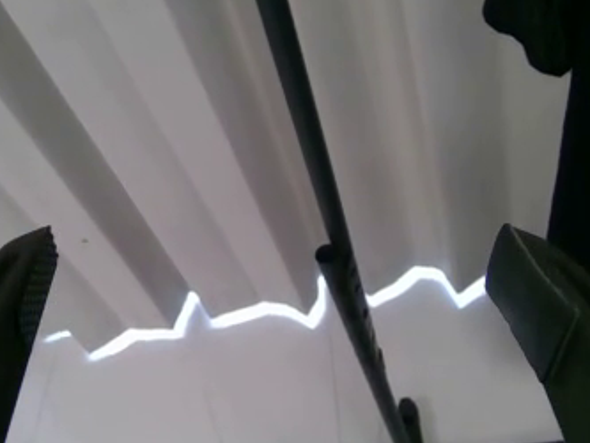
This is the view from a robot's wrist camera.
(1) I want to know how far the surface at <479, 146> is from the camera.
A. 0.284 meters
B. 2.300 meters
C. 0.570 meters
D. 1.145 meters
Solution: D
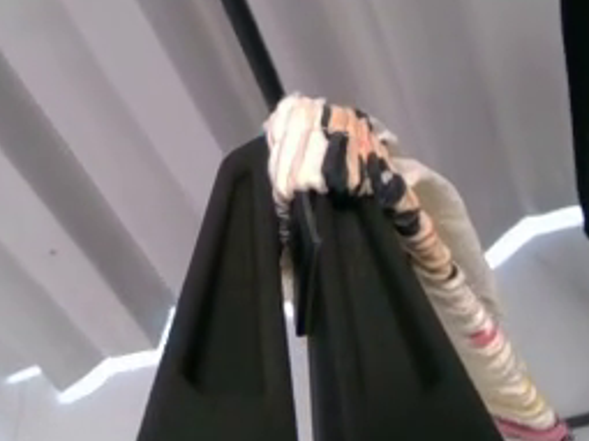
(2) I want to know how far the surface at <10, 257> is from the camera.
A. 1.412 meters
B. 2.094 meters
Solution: A
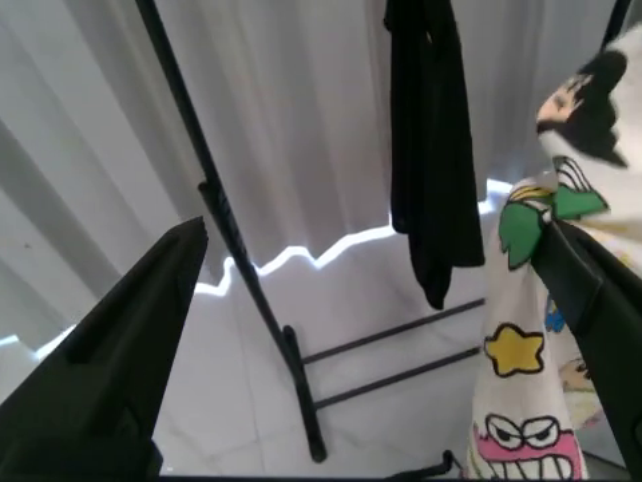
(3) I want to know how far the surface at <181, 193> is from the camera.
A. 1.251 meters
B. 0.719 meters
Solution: A
